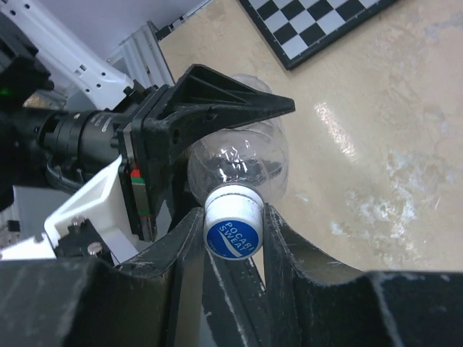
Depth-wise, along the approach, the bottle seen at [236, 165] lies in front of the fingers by 32 millimetres.
